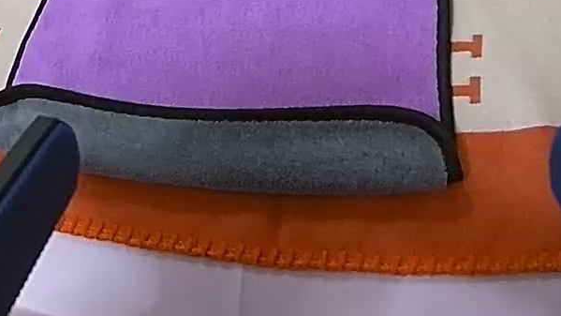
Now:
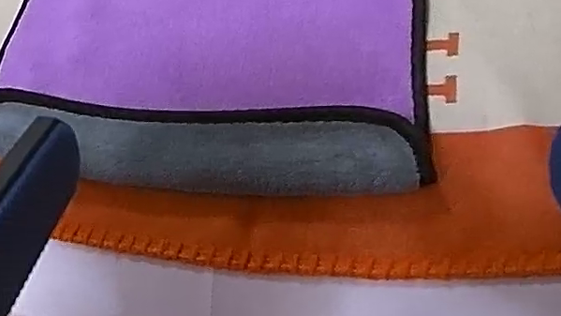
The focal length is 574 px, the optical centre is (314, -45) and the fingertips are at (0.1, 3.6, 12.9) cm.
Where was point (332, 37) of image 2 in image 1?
[348, 38]
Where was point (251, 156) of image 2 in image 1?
[280, 154]
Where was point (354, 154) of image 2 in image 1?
[382, 153]
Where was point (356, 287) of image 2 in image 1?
[383, 283]
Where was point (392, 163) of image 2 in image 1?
[421, 162]
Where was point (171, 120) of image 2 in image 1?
[200, 118]
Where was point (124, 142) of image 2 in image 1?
[152, 139]
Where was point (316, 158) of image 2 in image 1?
[344, 156]
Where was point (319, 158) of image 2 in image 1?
[348, 157]
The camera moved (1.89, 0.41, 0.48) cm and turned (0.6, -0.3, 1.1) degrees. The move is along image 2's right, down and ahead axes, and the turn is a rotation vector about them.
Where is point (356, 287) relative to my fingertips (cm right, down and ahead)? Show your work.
Match in image 1: (383, 283)
Lens distortion: too large to triangulate
Depth ≈ 25.1 cm
Right of the camera ≈ 2.1 cm
Down from the camera ≈ 16.5 cm
From the fingertips = (right, down, depth) − fingertips = (2.1, 16.5, 25.1) − (0.1, 3.6, 12.9) = (2.0, 12.9, 12.2) cm
Would closing now pinch that exact spot? no
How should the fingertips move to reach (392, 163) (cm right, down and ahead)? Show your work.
Match in image 1: (421, 162)
Lens distortion: noticeable, but triangulation still works here
With the camera's turn undone = (421, 162) rotated by (-0.6, 0.3, -1.1) degrees = (429, 167)
Disparity in x = 429 − 392 = 37 px
Pixels from centre = 429 − 314 = 115 px
Depth = (focal length × move right − pixels from centre × move ahead) / disparity = (574 × 1.89 − 115 × 0.48) / 37 = (1084.86 − 55.2) / 37 = 1029.66 / 37 = 27.8 cm
Right of the camera ≈ 4.0 cm
Down from the camera ≈ 10.7 cm
From the fingertips = (right, down, depth) − fingertips = (4.0, 10.7, 27.8) − (0.1, 3.6, 12.9) = (3.9, 7.1, 14.9) cm
Would closing now pinch that exact spot? no
